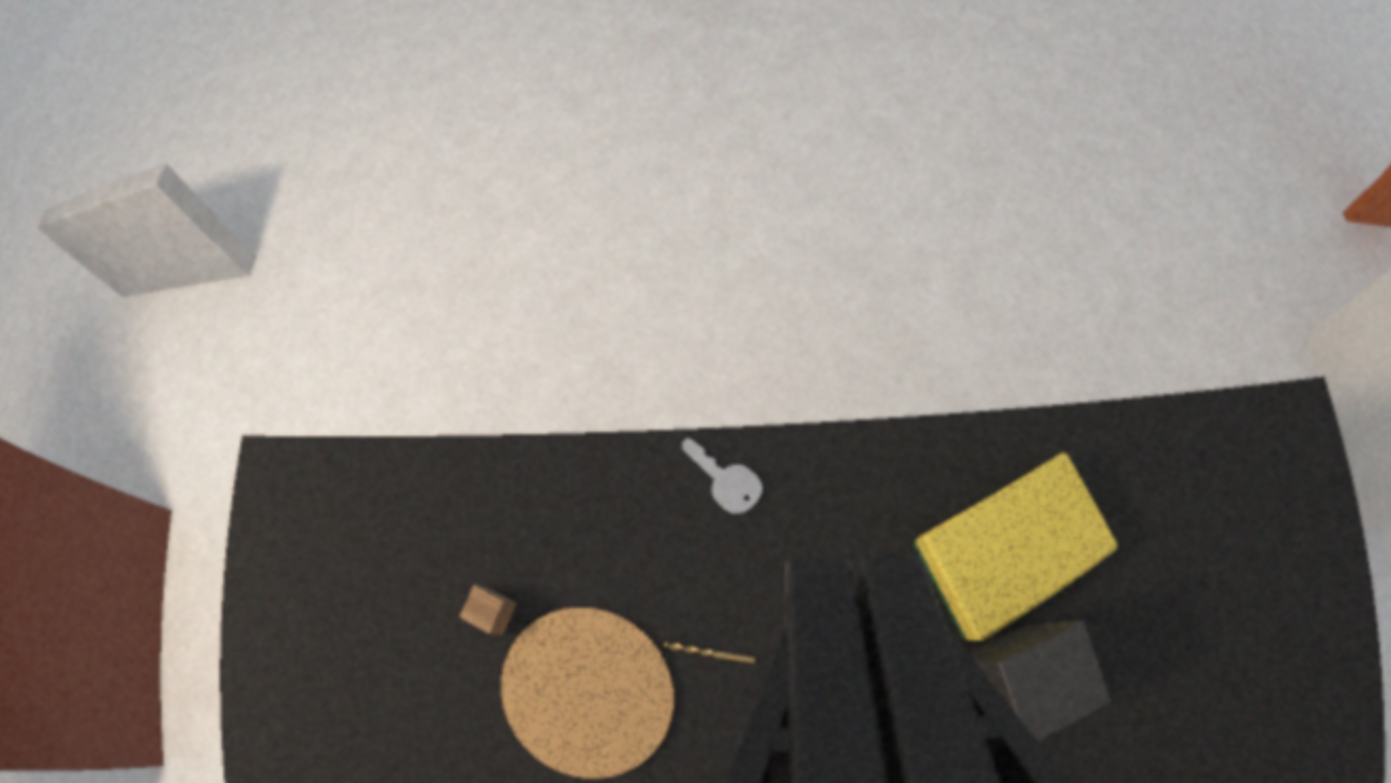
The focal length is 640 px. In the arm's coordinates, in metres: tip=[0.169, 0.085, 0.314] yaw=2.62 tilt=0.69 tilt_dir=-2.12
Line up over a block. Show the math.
Block: at (1046, 674)
Where the gripper would land if lowered vertically: (777, 617)
Error right in the image ≈ 0.123 m
Error up in the image ≈ -0.035 m
Image right, in the arm's axes = (cos(yaw), sin(yaw)) = (cos(2.62), sin(2.62)) = (-0.867, 0.498)
Image up, in the arm's axes = (-sin(yaw), cos(yaw)) = (-0.498, -0.867)
Move = error right × image right + error up × image up = 0.123 × (-0.867, 0.498) + (-0.035) × (-0.498, -0.867) = (-0.089, 0.092) m
New position = tip + move = (0.169, 0.085) + (-0.089, 0.092) = (0.080, 0.177) m
Length of the move = √((-0.089)² + 0.092²) = 0.128 m
Lined up already (within 0.02 m)? 0.128 ≥ 0.02, so no
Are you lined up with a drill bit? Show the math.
Drill bit: at (714, 653)
Where the gripper would land if lowered vertically: (777, 617)
Error right in the image ≈ -0.033 m
Error up in the image ≈ -0.020 m
Image right, in the arm's axes = (cos(yaw), sin(yaw)) = (cos(2.62), sin(2.62)) = (-0.867, 0.498)
Image up, in the arm's axes = (-sin(yaw), cos(yaw)) = (-0.498, -0.867)
Move = error right × image right + error up × image up = -0.033 × (-0.867, 0.498) + (-0.020) × (-0.498, -0.867) = (0.039, 0.001) m
New position = tip + move = (0.169, 0.085) + (0.039, 0.001) = (0.208, 0.086) m
Length of the move = √(0.039² + 0.001²) = 0.039 m
Lined up (within 0.02 m)? 0.039 ≥ 0.02, so no
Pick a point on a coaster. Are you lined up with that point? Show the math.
Coaster: at (588, 693)
Where the gripper would land if lowered vertically: (777, 617)
Error right in the image ≈ -0.102 m
Error up in the image ≈ -0.048 m
Image right, in the arm's axes = (cos(yaw), sin(yaw)) = (cos(2.62), sin(2.62)) = (-0.867, 0.498)
Image up, in the arm's axes = (-sin(yaw), cos(yaw)) = (-0.498, -0.867)
Move = error right × image right + error up × image up = -0.102 × (-0.867, 0.498) + (-0.048) × (-0.498, -0.867) = (0.112, -0.009) m
New position = tip + move = (0.169, 0.085) + (0.112, -0.009) = (0.281, 0.076) m
Length of the move = √(0.112² + (-0.009)²) = 0.112 m
Lined up (within 0.02 m)? 0.112 ≥ 0.02, so no
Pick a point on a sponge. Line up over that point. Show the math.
Sponge: at (1015, 548)
Where the gripper would land if lowered vertically: (777, 617)
Error right in the image ≈ 0.129 m
Error up in the image ≈ 0.033 m
Image right, in the arm's axes = (cos(yaw), sin(yaw)) = (cos(2.62), sin(2.62)) = (-0.867, 0.498)
Image up, in the arm's axes = (-sin(yaw), cos(yaw)) = (-0.498, -0.867)
Move = error right × image right + error up × image up = 0.129 × (-0.867, 0.498) + 0.033 × (-0.498, -0.867) = (-0.128, 0.036) m
New position = tip + move = (0.169, 0.085) + (-0.128, 0.036) = (0.041, 0.121) m
Length of the move = √((-0.128)² + 0.036²) = 0.133 m
Lined up already (within 0.02 m)? 0.133 ≥ 0.02, so no
